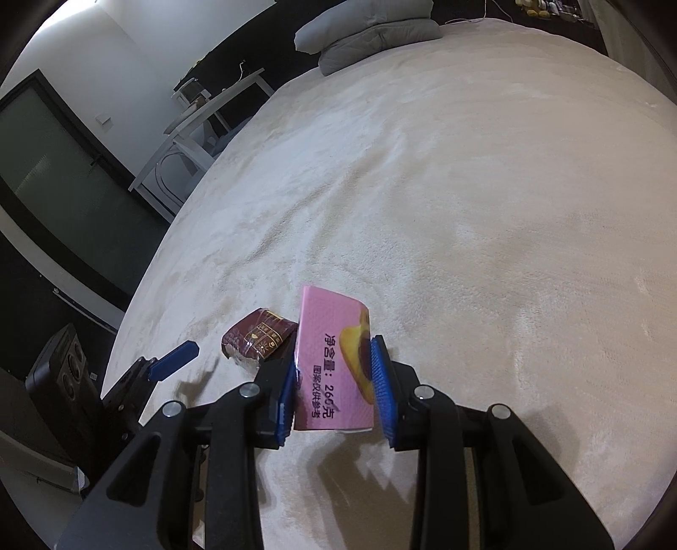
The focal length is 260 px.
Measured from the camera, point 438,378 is 5.4 in away.
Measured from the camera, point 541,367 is 4.2 in away.
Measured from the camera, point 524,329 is 4.8 in away.
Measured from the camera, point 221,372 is 9.1 in away.
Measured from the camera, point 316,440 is 5.8 in away.
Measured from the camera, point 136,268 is 45.4 in away.
